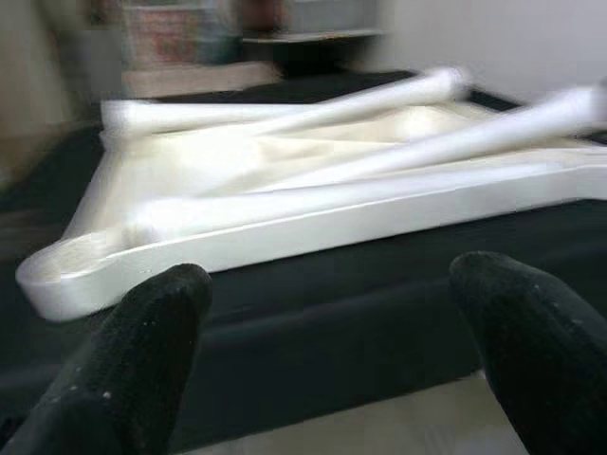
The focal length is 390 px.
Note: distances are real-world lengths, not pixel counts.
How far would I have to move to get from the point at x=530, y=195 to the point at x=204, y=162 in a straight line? 31.9 cm.
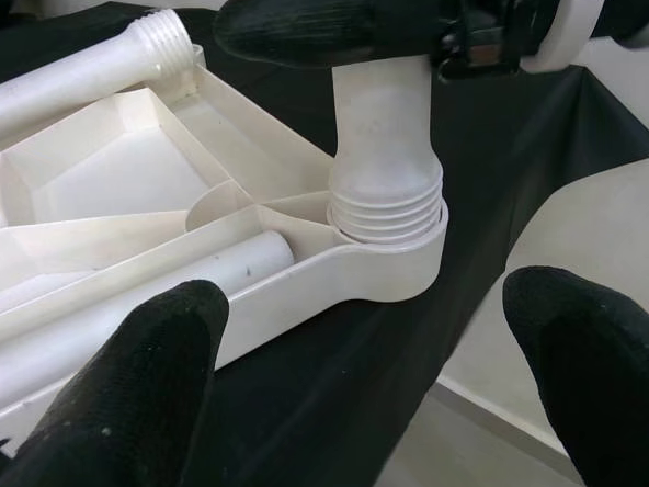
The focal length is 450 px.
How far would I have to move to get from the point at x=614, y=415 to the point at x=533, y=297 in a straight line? 2.7 cm.
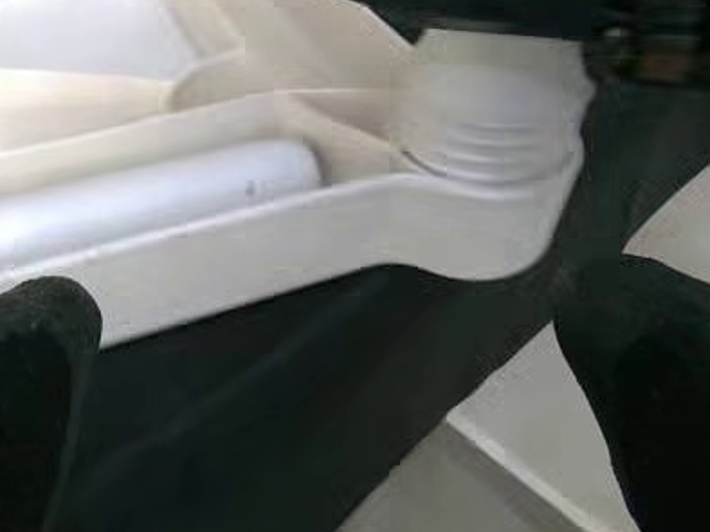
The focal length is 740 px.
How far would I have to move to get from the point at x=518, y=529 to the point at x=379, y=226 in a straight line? 76.9 cm.
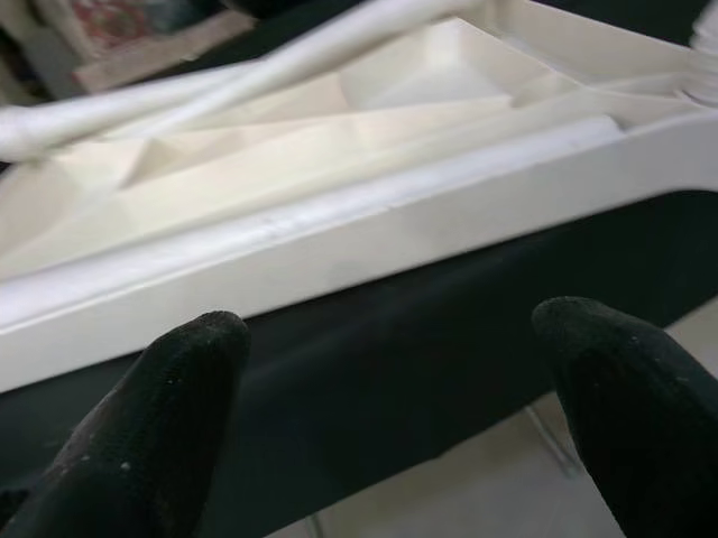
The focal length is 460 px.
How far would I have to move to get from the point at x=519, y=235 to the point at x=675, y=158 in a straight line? 6.7 cm.
